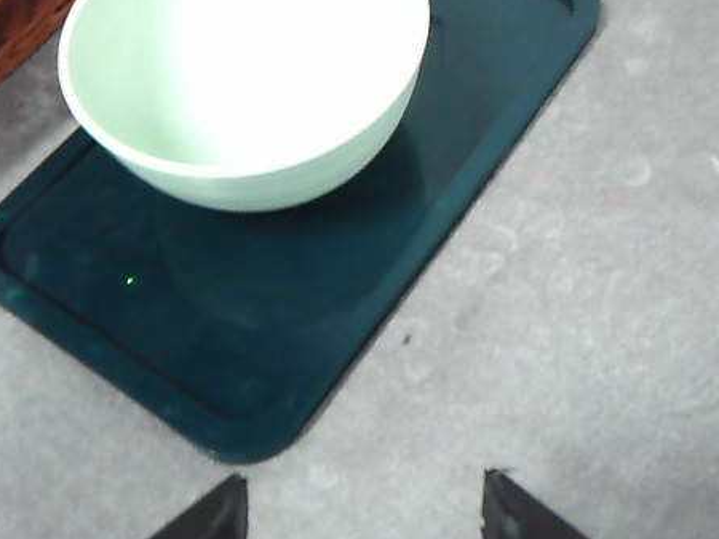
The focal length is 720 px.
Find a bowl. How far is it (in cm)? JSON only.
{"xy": [245, 66], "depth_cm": 31.4}
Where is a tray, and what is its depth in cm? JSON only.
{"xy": [317, 327], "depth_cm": 27.0}
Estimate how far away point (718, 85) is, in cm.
30.8
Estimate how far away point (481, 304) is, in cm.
27.3
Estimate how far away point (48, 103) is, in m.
0.333
